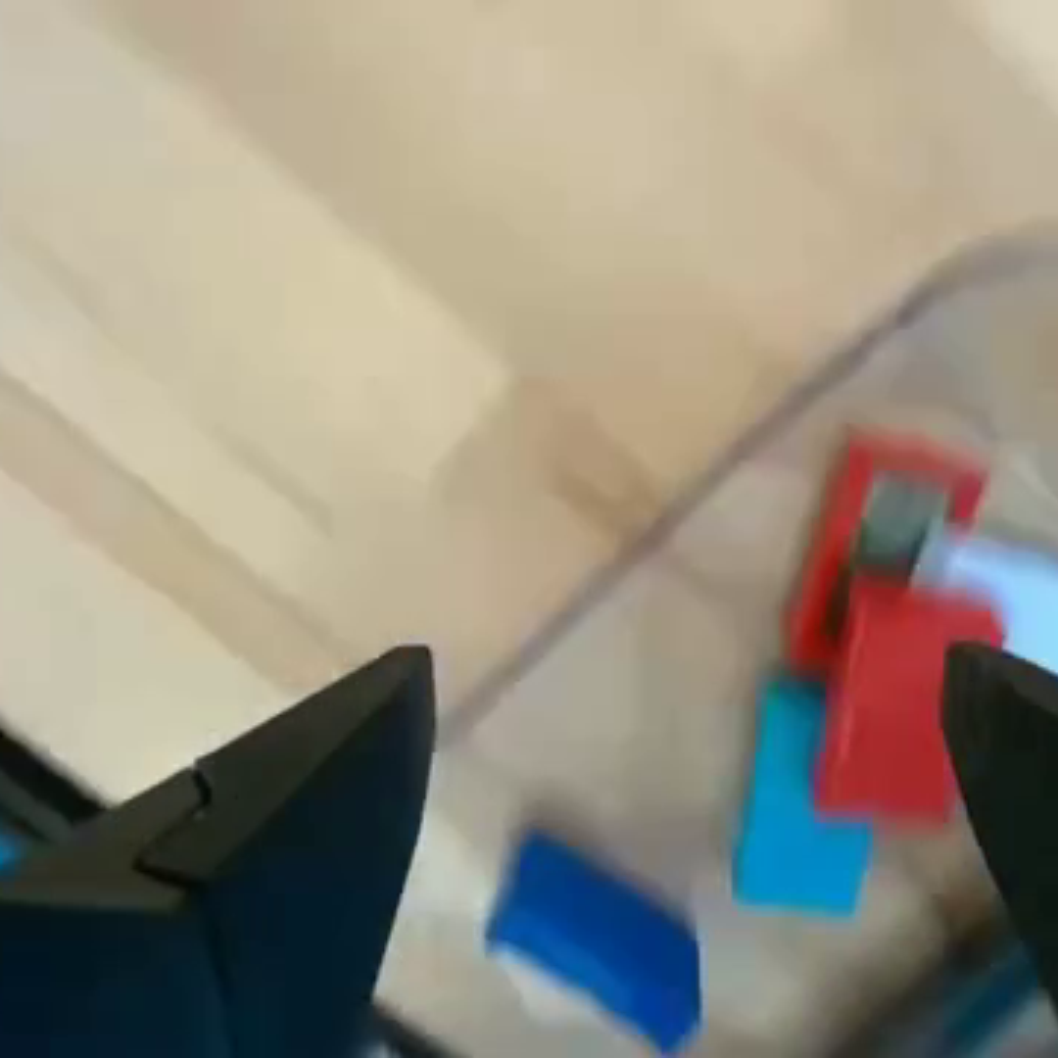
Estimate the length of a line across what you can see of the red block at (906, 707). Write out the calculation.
Actual size ≈ 5.9 cm
Edge pixels: (882, 819), (932, 595)
Size in pixels = √((932 − 882)² + (819 − 595)²) = 230 px
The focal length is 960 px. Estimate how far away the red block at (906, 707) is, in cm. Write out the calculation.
Distance from the camera = focal length × actual size / size in pixels = 960 × 5.9 / 230 = 24.6 cm
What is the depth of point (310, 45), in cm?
24.0
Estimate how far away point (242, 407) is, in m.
0.263
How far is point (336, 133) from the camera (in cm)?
24.5
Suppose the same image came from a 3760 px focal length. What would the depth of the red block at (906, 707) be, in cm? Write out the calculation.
Distance from the camera = focal length × actual size / size in pixels = 3760 × 5.9 / 230 = 96.5 cm
